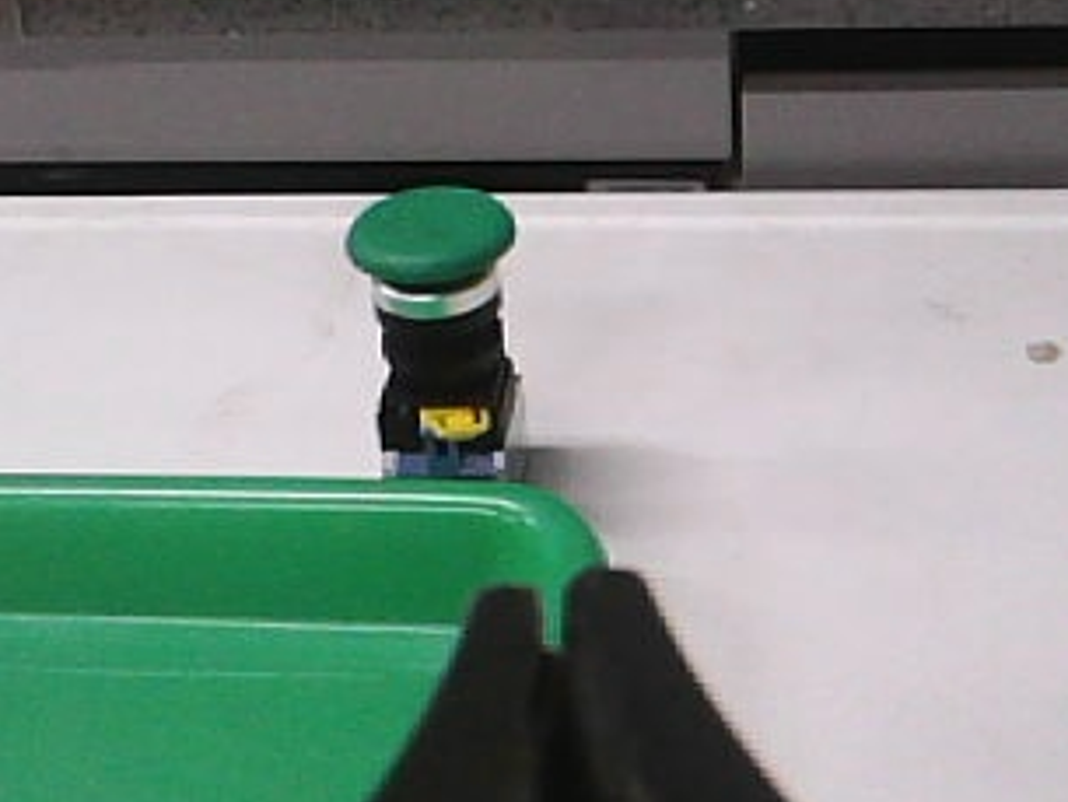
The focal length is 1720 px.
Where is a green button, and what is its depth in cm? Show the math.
Pixel: (432, 236)
Edges: (348, 238), (512, 238)
Apparent size = 512 − 348 = 164 px
True size ≈ 3.7 cm
Depth = focal length × true size / apparent size = 1720 × 3.7 / 164 = 38.8 cm
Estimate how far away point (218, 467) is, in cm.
44.6
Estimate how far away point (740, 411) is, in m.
0.450
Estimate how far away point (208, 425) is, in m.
0.463
